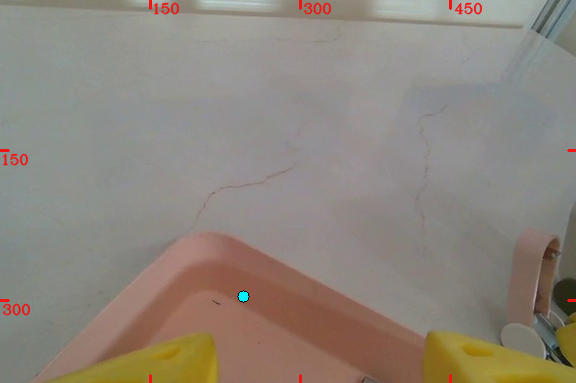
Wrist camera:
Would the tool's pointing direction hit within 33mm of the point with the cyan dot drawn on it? No.
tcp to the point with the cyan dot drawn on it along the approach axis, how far About 103mm.
